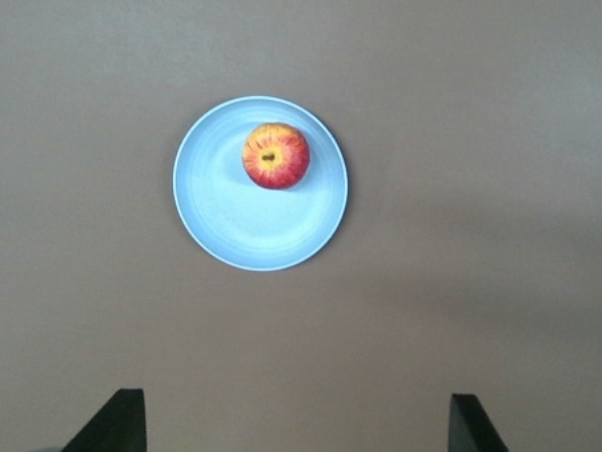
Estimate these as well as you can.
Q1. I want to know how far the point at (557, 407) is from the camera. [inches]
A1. 25.2

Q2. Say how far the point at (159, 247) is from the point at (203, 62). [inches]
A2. 8.9

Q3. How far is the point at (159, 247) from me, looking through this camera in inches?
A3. 25.2

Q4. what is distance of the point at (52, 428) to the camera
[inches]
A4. 27.6

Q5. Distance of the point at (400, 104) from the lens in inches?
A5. 23.0

